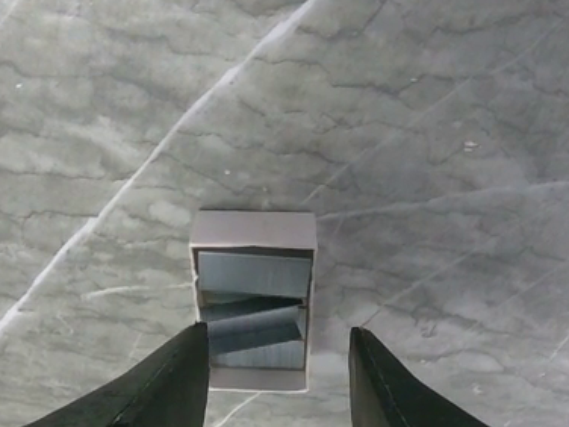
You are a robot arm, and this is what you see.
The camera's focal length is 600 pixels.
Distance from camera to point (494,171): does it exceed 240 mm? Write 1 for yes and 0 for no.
0
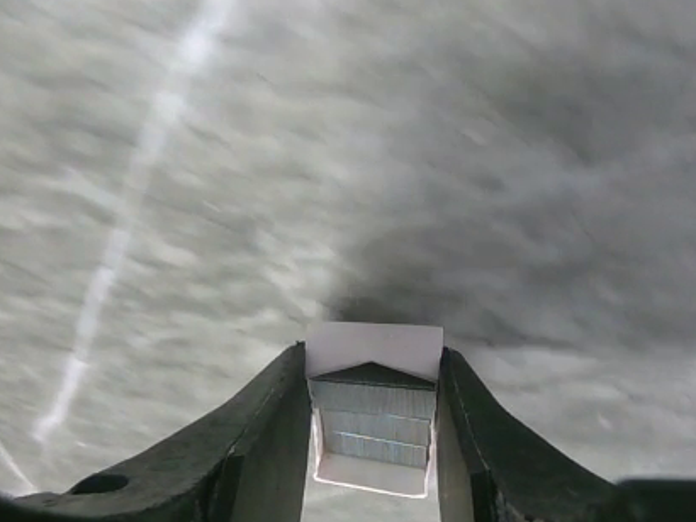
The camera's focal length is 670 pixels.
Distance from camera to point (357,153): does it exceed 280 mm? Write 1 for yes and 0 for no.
0
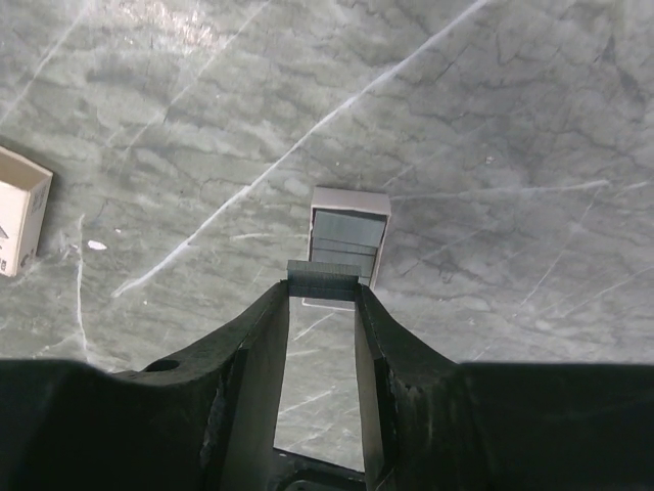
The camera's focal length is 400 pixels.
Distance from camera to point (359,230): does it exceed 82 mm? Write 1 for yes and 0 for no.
1
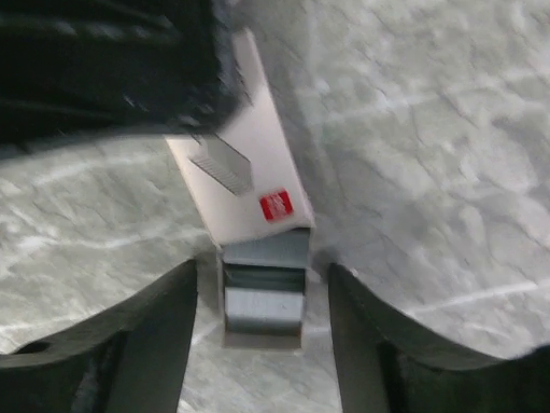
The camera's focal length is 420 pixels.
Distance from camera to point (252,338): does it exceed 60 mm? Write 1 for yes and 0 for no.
1
